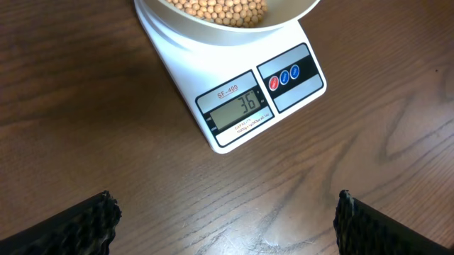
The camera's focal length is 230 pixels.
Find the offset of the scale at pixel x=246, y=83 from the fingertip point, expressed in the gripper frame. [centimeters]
right by 1.8cm, then up by 1.0cm, then forward by 15.7cm
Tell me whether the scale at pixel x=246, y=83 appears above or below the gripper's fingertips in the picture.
above
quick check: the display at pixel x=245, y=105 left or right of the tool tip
right
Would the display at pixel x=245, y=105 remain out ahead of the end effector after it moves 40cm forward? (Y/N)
N
